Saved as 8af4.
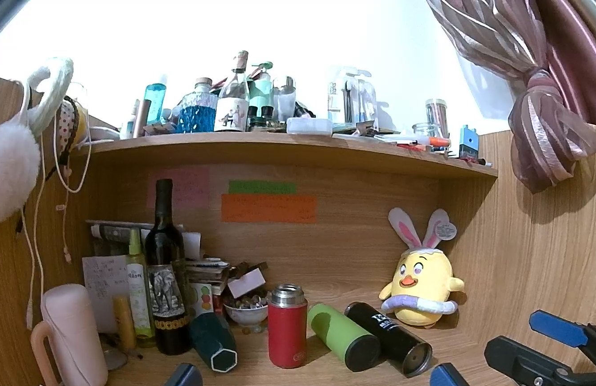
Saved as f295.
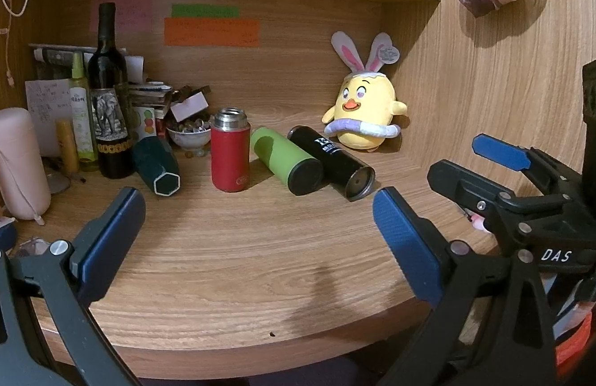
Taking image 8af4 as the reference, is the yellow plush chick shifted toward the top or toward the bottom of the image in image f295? toward the top
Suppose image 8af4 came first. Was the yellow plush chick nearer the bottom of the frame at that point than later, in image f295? yes
